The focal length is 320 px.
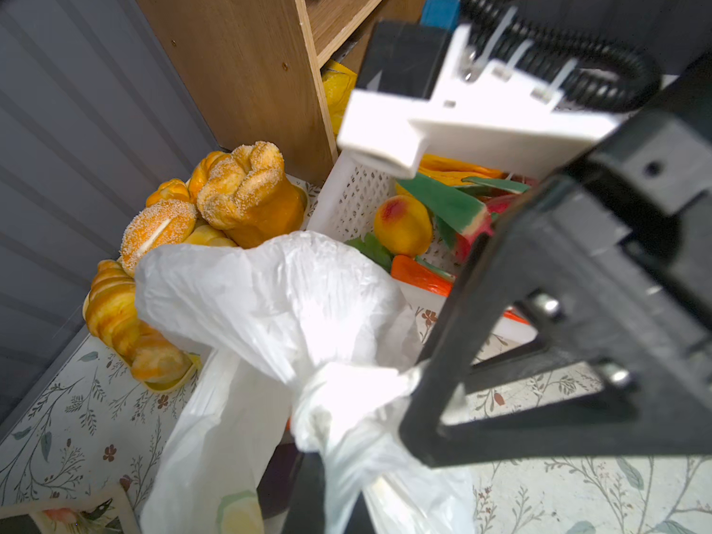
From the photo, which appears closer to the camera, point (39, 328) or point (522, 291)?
point (522, 291)

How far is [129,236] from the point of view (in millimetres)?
360

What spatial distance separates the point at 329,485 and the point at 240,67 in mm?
408

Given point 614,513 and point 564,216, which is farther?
point 614,513

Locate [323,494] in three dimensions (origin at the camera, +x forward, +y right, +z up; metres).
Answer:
(0.071, -0.008, -0.047)

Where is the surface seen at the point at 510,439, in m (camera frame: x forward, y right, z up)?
(0.098, 0.044, -0.047)

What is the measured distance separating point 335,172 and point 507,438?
275 mm

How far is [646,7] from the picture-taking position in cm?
46.0

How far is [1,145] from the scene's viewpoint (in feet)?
0.991

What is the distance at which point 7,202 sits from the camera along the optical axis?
32.2cm

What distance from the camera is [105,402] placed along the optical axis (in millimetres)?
362

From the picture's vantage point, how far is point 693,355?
2.97 inches

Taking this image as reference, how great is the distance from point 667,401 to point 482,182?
9.74 inches

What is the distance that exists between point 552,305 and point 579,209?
22 millimetres

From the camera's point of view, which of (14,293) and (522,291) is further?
(14,293)

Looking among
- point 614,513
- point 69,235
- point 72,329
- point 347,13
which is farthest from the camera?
point 72,329

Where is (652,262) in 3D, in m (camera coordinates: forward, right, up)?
(0.079, 0.066, 0.001)

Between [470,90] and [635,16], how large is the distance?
560mm

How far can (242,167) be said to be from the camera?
395 millimetres

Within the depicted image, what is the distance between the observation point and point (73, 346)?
421 mm

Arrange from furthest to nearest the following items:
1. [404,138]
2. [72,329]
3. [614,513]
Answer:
[72,329]
[614,513]
[404,138]

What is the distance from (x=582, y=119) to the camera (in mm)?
96

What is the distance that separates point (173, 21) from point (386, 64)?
38.7 cm
